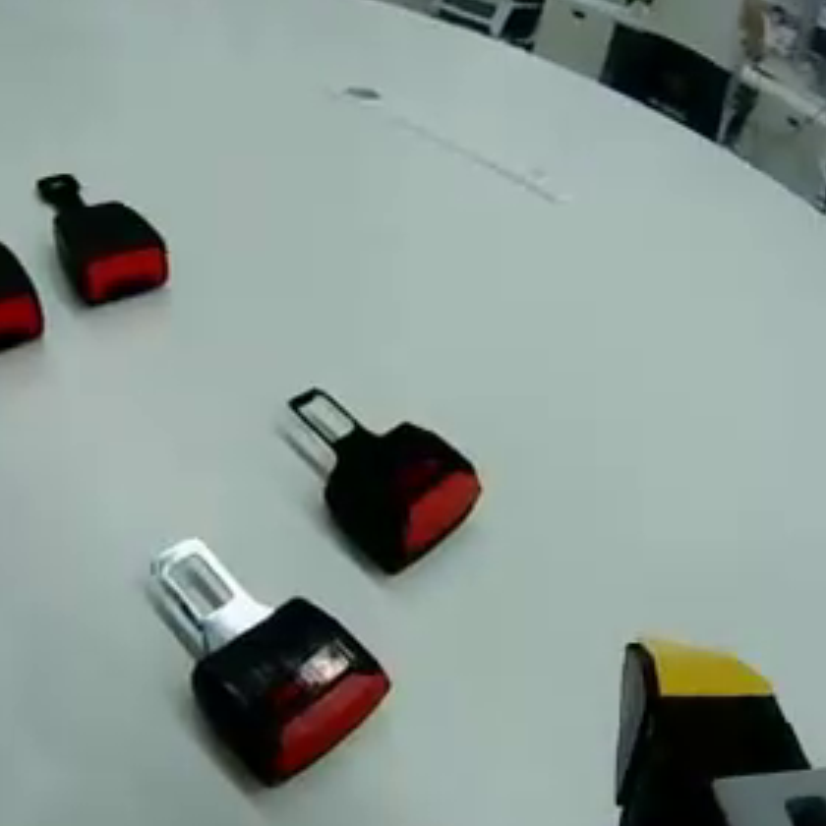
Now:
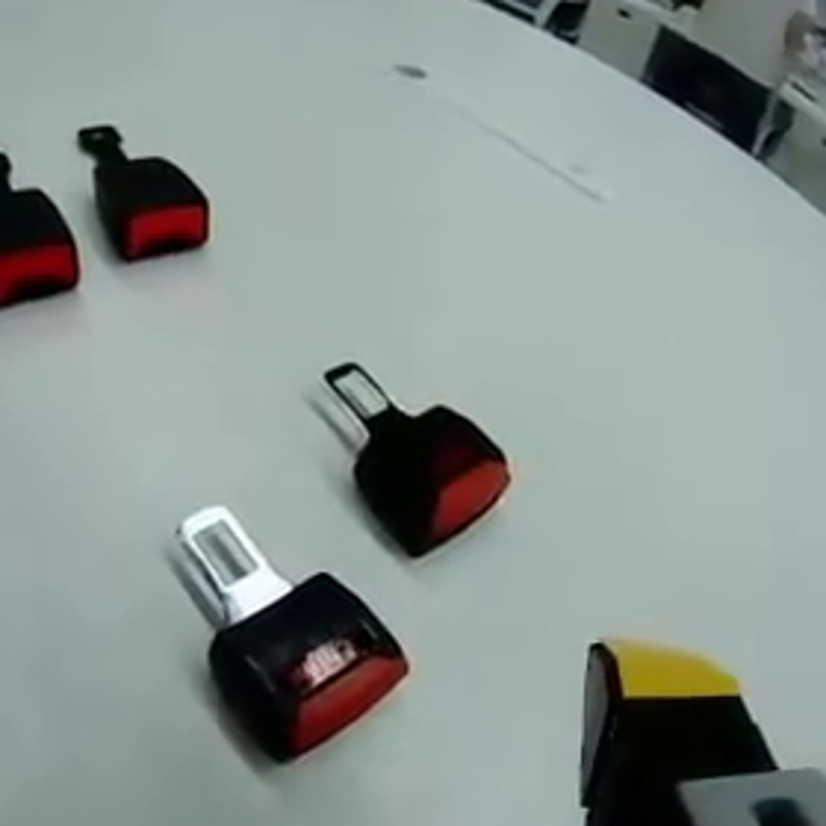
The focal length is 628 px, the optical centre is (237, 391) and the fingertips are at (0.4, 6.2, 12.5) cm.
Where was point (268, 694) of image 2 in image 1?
[251, 719]
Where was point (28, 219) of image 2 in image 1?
out of view
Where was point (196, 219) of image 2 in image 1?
[155, 261]
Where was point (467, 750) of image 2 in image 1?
[458, 761]
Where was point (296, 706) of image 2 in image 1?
[279, 729]
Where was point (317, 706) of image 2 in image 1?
[299, 728]
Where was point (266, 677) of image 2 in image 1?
[247, 702]
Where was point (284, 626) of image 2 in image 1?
[263, 651]
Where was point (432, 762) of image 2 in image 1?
[424, 777]
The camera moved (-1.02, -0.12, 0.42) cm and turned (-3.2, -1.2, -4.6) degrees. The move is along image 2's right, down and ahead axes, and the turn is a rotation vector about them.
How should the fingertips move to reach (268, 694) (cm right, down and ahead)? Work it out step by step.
Match in image 1: (251, 719)
Lens distortion: too large to triangulate
Depth by eye: about 17.3 cm
Right of the camera: about 1.0 cm
Down from the camera: about 9.1 cm
From the fingertips = (right, down, depth) - fingertips = (1.0, 9.1, 17.3) - (0.4, 6.2, 12.5) = (0.6, 2.9, 4.8) cm
If I closed now, would that point be between the fingertips? no
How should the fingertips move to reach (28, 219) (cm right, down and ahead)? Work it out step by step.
Match in image 1: out of view, so can't triangulate
Depth by eye: about 30.4 cm
Right of the camera: about -10.8 cm
Down from the camera: about -8.9 cm
From the fingertips = (right, down, depth) - fingertips = (-10.8, -8.9, 30.4) - (0.4, 6.2, 12.5) = (-11.2, -15.1, 17.9) cm
If I closed now, would that point be between the fingertips? no
